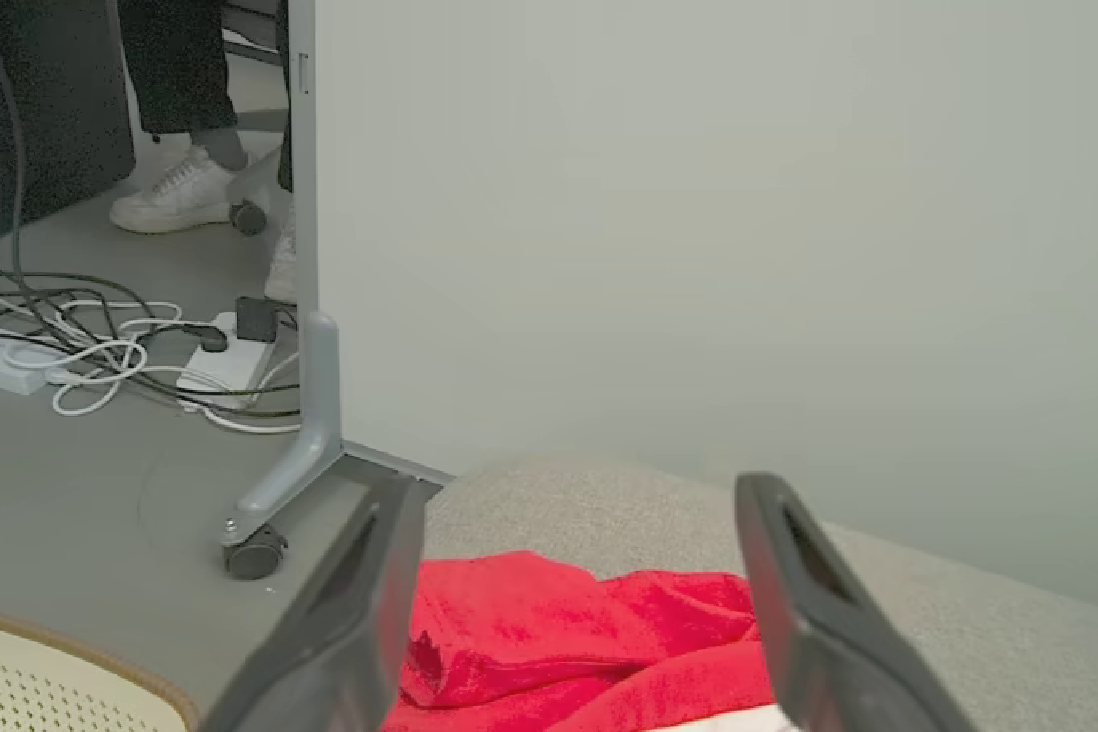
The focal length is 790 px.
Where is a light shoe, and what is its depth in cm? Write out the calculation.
Location: (179, 203)
Edges: (141, 232), (229, 171)
Span in pixels = sqrt((229 - 141)^2 + (232 - 171)^2) = 107 px
Real span ≈ 20.8 cm
Distance from the camera = focal length * real span / span in pixels = 790 * 20.8 / 107 = 153.6 cm
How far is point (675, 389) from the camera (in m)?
0.79
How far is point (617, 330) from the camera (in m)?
0.78
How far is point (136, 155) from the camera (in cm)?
161.1
